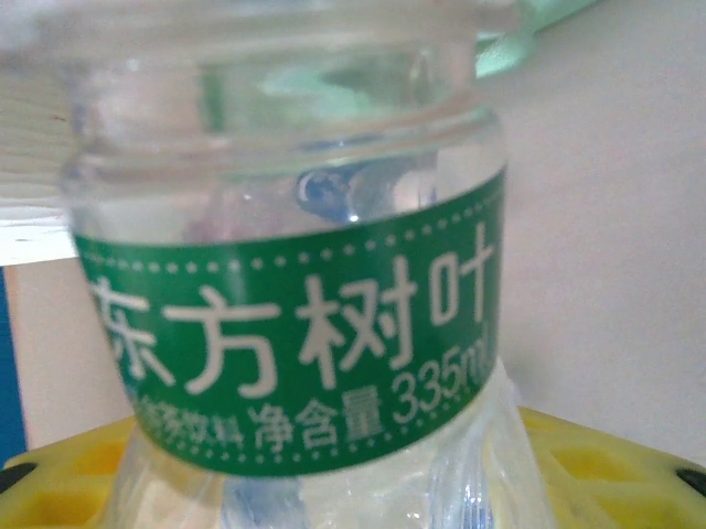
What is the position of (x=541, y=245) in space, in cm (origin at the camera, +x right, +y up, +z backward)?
(9.4, 1.0, -21.4)

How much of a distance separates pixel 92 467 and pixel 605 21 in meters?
0.237

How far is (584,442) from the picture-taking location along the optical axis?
71 mm

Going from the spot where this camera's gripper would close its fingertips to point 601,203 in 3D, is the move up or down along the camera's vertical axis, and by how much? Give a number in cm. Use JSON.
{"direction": "up", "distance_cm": 6.1}

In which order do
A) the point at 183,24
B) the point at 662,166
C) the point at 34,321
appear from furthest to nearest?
the point at 34,321 > the point at 662,166 > the point at 183,24

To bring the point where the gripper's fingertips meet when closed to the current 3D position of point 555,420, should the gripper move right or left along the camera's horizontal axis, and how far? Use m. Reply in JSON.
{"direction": "right", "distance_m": 0.037}

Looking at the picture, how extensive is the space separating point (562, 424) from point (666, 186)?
0.486 feet

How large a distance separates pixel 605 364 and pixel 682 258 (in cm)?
5.7

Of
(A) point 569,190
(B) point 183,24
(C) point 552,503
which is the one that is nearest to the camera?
(C) point 552,503

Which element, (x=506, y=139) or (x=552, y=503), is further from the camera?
(x=506, y=139)

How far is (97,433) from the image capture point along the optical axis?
73 millimetres

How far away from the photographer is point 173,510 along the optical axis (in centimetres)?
6.6

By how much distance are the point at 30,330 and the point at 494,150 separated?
72.2 centimetres

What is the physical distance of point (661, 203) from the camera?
178 millimetres

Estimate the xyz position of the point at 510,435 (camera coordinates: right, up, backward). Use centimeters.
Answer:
(2.8, -3.0, -7.6)

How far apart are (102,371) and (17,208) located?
44.5 cm

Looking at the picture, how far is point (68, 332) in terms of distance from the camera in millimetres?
683

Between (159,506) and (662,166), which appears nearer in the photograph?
(159,506)

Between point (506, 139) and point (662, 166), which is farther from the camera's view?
point (506, 139)

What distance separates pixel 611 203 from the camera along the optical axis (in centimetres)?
19.1

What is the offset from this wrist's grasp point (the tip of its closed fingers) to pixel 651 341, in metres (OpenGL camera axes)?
(0.128, 0.001, -0.091)

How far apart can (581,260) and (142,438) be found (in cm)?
19.5

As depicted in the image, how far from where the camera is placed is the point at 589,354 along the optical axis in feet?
0.667

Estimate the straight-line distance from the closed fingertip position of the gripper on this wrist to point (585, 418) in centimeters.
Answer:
16.4

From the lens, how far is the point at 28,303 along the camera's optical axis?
65.3 cm

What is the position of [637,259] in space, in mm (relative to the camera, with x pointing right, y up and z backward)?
(124, 2, -186)

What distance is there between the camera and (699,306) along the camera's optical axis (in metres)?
0.173
